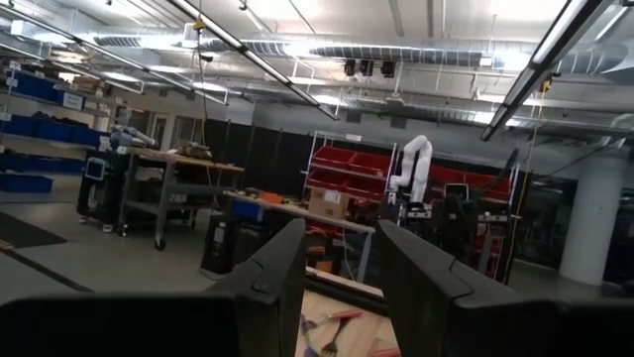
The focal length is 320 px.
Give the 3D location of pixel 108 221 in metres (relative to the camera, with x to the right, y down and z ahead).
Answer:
(-2.413, 0.460, 3.645)

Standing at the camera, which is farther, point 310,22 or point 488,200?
point 310,22

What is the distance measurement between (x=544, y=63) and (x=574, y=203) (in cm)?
310.5

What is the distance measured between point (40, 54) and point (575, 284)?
8481mm

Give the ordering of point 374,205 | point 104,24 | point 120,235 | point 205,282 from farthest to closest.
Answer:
point 104,24 → point 120,235 → point 374,205 → point 205,282

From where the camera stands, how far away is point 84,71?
5196 mm

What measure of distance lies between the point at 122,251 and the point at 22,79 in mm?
3223

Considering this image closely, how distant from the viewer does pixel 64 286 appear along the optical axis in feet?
7.35

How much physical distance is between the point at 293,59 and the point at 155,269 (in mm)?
3172

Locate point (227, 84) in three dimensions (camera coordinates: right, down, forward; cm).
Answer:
(-152.8, -160.9, 533.1)

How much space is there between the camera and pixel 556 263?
14.621 feet

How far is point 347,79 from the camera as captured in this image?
4562 millimetres

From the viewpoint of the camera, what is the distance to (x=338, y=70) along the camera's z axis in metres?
4.58

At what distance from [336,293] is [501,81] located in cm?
406.7

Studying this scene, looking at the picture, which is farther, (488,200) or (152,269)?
(152,269)

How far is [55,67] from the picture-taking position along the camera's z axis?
5.03m

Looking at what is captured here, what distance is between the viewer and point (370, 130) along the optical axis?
5017mm

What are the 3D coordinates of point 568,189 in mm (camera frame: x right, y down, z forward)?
(3545, 120, 4517)

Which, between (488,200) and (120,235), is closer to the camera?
(488,200)

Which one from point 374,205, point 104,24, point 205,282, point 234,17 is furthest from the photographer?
point 104,24

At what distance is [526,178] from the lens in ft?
14.76

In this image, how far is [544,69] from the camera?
2429mm

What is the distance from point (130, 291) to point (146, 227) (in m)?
1.68
